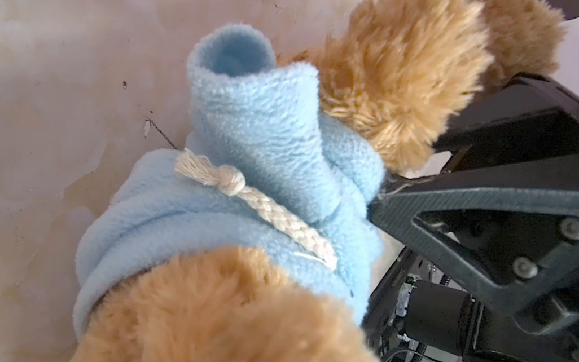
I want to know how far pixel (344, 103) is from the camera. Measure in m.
0.125

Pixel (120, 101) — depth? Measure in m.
0.150

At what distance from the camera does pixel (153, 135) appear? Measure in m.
0.167

